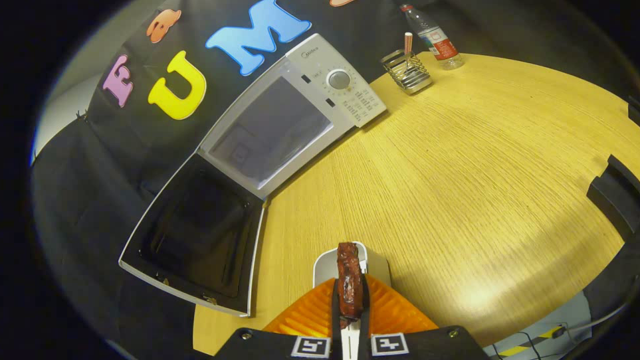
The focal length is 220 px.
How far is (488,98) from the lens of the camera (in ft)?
0.774

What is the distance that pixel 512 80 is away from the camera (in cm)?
21.0

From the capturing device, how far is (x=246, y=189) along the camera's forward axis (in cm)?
51.9

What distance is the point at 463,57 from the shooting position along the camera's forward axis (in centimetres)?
36.4

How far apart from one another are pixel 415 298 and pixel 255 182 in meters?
0.466

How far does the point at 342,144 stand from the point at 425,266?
1.124 feet

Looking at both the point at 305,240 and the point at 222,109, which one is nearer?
the point at 305,240

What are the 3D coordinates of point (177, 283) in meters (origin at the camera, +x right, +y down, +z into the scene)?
(-0.219, 0.167, 0.234)

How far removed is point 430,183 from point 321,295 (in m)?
0.192

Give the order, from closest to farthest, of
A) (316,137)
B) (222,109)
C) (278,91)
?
1. (278,91)
2. (316,137)
3. (222,109)

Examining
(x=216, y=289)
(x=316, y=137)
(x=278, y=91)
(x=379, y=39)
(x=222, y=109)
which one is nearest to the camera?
(x=216, y=289)

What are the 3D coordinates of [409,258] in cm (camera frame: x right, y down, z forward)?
(8.6, 8.8, 18.6)

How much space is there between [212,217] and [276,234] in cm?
13.3

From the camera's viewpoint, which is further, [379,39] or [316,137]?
[379,39]

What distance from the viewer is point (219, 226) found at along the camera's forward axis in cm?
38.1

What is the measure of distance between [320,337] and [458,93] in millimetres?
419

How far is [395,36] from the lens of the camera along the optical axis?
2.001 ft

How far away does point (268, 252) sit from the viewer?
39.2cm

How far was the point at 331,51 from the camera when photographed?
0.321 meters

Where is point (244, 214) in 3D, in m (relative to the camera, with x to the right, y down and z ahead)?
(-0.169, 0.084, 0.459)

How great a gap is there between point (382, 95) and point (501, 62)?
31.5 centimetres

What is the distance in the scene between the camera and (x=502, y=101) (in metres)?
0.210
